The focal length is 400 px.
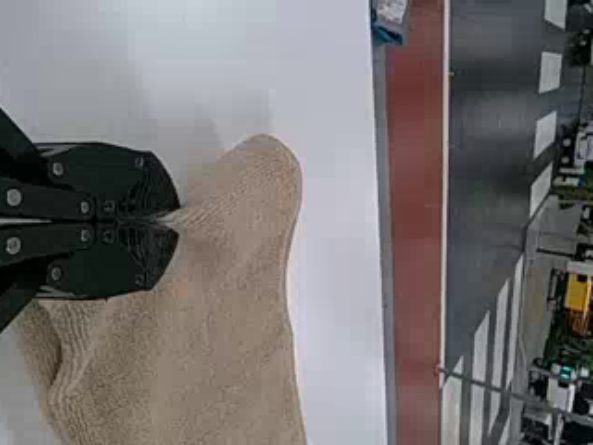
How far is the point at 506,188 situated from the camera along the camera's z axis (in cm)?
459.5

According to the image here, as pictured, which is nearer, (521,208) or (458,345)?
(458,345)

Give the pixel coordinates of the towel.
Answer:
(199,334)

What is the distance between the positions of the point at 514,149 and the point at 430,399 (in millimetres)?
3041

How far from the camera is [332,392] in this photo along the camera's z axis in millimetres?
447

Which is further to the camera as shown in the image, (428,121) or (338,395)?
(428,121)

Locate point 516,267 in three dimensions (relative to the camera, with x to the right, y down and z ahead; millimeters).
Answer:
(3159, 654, 5617)

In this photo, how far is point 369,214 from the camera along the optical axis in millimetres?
459

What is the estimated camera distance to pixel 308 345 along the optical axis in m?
0.400

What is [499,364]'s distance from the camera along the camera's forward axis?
17.891 feet

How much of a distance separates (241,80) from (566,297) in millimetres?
9803

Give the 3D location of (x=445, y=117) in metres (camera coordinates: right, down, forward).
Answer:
(1.109, -0.778, 2.926)

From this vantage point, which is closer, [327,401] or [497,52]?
[327,401]

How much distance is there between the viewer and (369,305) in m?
0.486

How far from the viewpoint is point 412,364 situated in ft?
10.267

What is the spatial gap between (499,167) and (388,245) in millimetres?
2428

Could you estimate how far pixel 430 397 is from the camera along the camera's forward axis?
11.376 ft

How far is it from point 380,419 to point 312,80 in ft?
1.499
